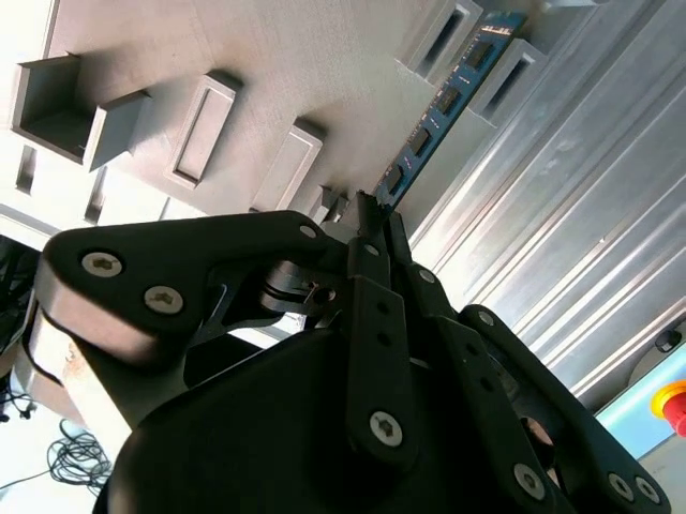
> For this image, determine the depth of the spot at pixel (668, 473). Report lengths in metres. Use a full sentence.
The distance from the camera to the spot at pixel (668, 473) comes out to 0.318m.
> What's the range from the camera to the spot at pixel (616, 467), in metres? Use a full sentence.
Judging by eye, the spot at pixel (616, 467) is 0.087m from the camera.
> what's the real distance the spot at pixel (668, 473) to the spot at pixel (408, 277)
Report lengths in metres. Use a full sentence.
The direct distance between the spot at pixel (668, 473) and the spot at pixel (408, 277) works out to 0.337m.
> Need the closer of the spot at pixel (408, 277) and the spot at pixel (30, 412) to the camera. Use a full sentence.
Measured from the camera, the closer of the spot at pixel (408, 277) and the spot at pixel (30, 412) is the spot at pixel (408, 277).
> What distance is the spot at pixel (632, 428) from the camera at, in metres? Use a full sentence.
The spot at pixel (632, 428) is at a depth of 0.290m.
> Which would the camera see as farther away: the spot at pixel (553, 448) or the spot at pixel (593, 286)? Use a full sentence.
Between the spot at pixel (553, 448) and the spot at pixel (593, 286), the greater distance from the camera belongs to the spot at pixel (593, 286).
